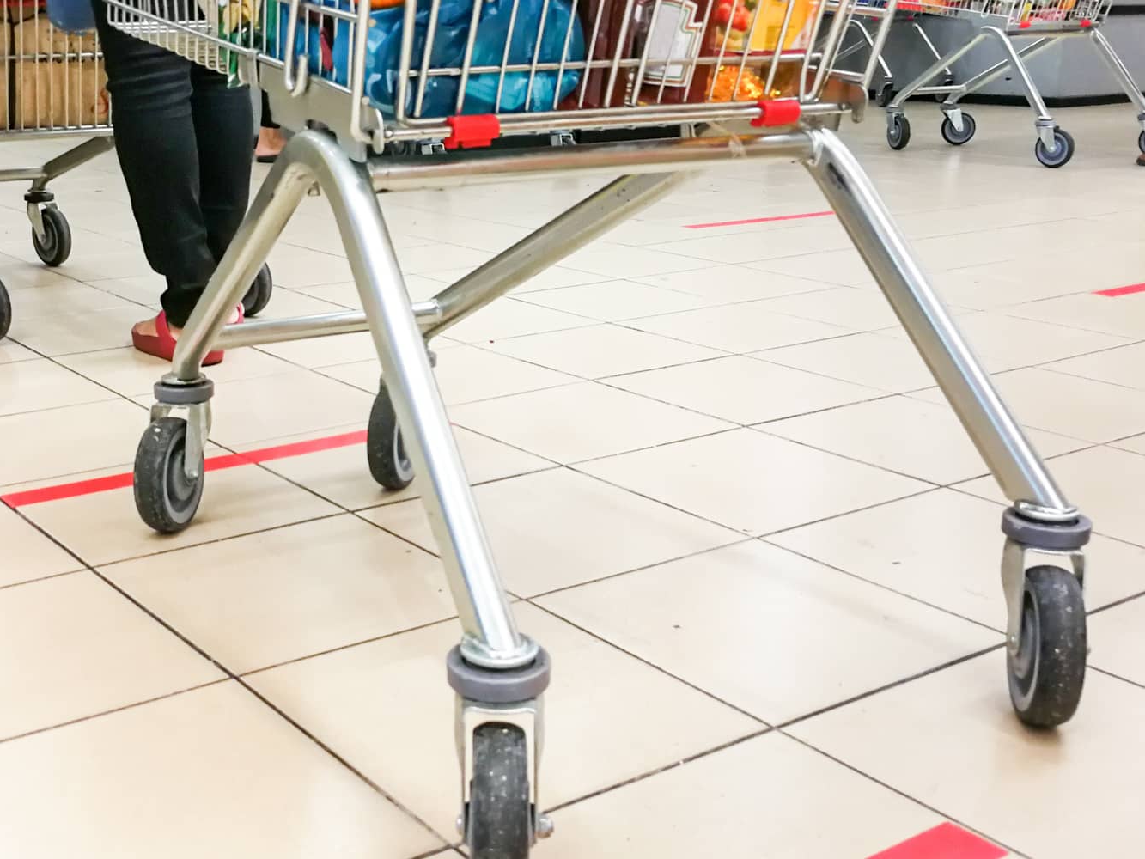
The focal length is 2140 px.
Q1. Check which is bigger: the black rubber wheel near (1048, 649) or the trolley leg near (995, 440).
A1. Measured along its longest side, the larger of the black rubber wheel near (1048, 649) and the trolley leg near (995, 440) is the trolley leg.

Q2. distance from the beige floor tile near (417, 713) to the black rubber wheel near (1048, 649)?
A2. The estimated distance from the black rubber wheel near (1048, 649) to the beige floor tile near (417, 713) is 0.5 m.

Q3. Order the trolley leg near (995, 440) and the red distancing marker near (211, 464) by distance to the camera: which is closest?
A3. Of the trolley leg near (995, 440) and the red distancing marker near (211, 464), the shallower in depth is the trolley leg.

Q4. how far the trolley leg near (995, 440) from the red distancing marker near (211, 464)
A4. Between the trolley leg near (995, 440) and the red distancing marker near (211, 464), the distance is 1.0 m.

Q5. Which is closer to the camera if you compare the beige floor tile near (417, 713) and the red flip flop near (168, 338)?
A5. Weighing the beige floor tile near (417, 713) against the red flip flop near (168, 338) for camera distance, the nearer is the beige floor tile.

